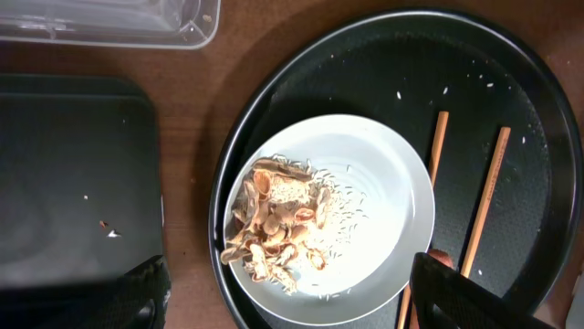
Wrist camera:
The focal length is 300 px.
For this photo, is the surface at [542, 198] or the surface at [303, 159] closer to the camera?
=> The surface at [303, 159] is closer to the camera.
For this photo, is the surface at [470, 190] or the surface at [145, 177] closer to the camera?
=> Should be the surface at [145, 177].
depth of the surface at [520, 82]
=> Its depth is about 28.2 cm.
